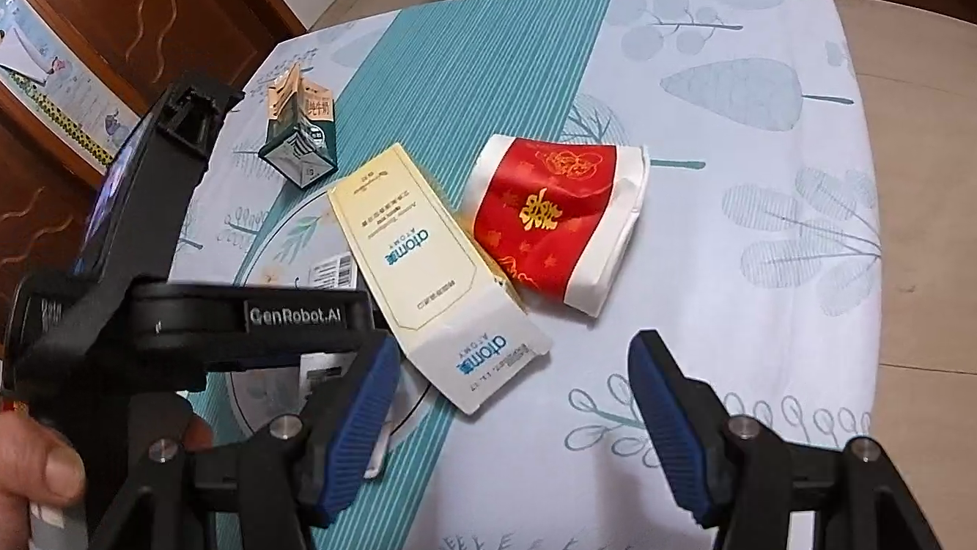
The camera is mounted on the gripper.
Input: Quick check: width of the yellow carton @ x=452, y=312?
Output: Close to 1.9 in.
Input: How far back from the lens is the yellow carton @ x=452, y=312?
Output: The camera is 6.9 in from the yellow carton @ x=452, y=312.
